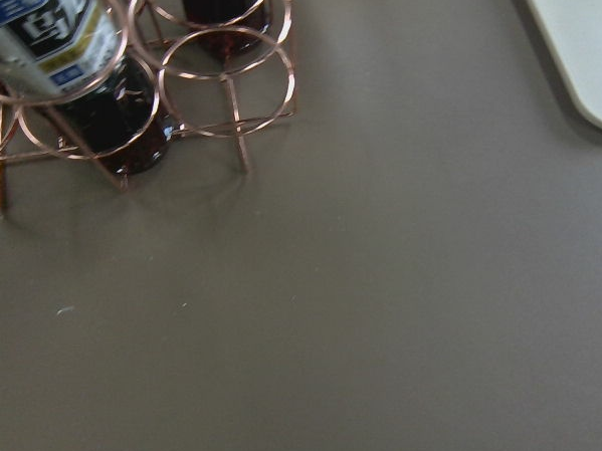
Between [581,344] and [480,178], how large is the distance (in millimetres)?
132

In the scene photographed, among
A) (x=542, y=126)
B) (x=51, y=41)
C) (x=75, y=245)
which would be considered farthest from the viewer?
(x=542, y=126)

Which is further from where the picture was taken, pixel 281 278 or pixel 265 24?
pixel 265 24

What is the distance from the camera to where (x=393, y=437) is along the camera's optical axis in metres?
0.288

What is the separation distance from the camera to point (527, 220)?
0.338 m

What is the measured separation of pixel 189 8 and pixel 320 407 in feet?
0.989

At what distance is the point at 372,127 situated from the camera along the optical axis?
1.190 feet

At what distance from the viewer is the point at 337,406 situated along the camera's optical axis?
29.3 centimetres

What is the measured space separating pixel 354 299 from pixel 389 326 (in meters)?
0.029

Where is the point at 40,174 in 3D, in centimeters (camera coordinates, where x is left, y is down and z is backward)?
(19.0, -3.7, -34.3)

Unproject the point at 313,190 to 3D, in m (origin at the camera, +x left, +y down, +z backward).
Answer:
(-0.009, -0.026, -0.343)

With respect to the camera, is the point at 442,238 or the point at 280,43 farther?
the point at 280,43

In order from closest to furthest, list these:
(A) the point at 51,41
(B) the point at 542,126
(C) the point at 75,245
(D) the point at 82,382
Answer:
(A) the point at 51,41, (D) the point at 82,382, (C) the point at 75,245, (B) the point at 542,126

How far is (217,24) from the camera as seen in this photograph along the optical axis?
357mm

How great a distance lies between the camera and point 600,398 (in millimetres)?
297

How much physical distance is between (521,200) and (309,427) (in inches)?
8.65

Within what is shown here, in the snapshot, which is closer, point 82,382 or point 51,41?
point 51,41

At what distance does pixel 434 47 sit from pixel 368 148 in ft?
0.372

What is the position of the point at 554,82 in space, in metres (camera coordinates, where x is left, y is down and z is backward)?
(-0.207, -0.117, -0.379)

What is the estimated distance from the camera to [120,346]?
0.303 meters

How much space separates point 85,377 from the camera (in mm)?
296

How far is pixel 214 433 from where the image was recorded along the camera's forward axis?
28.7 cm

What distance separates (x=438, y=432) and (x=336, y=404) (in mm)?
65
